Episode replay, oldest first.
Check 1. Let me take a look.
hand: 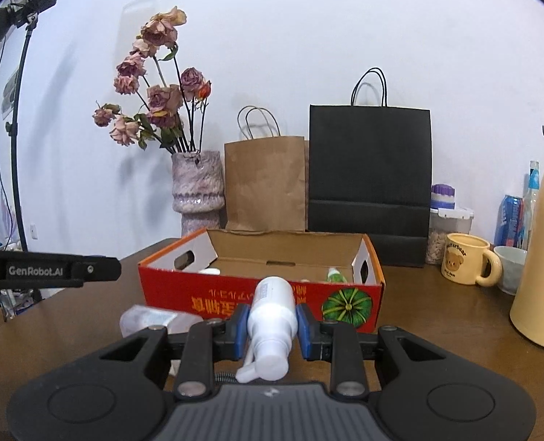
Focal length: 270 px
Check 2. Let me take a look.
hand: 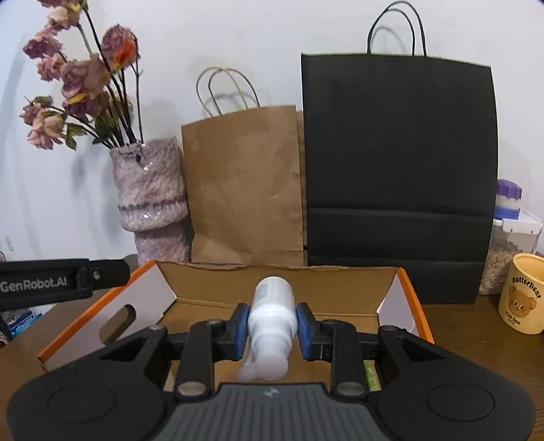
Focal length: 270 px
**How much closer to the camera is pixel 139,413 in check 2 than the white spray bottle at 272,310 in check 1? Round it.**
8 cm.

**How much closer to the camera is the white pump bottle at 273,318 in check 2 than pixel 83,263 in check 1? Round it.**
2 cm.

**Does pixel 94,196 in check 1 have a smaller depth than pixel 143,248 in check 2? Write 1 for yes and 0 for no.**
0

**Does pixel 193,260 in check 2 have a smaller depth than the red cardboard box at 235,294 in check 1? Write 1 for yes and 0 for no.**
0

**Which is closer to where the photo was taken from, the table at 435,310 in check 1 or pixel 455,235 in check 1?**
The table at 435,310 in check 1.

